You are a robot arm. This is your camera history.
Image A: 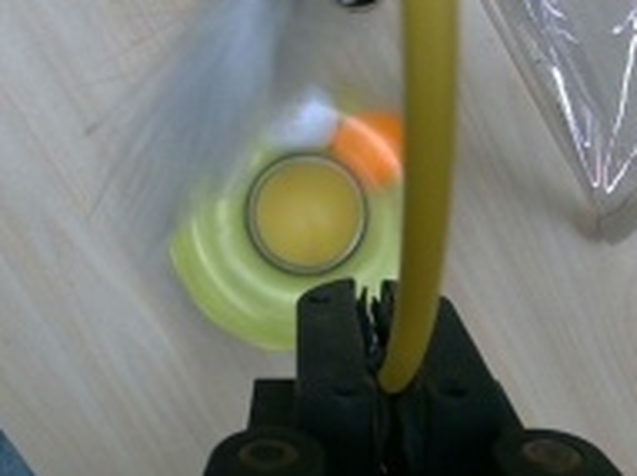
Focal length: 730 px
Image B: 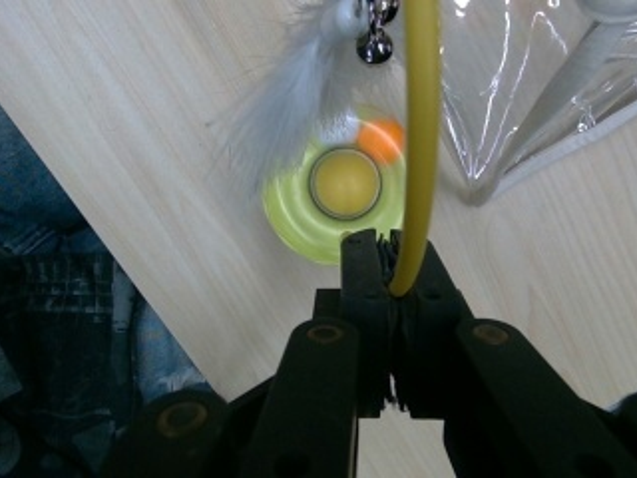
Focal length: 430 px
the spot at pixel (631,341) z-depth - 13.9 inches
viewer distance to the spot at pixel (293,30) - 11.3 inches
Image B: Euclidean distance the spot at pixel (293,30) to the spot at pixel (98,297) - 9.4 inches
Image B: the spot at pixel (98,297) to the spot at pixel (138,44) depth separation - 1.8 inches
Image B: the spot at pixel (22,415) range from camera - 13.0 inches
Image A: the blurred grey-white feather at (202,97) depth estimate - 10.7 inches
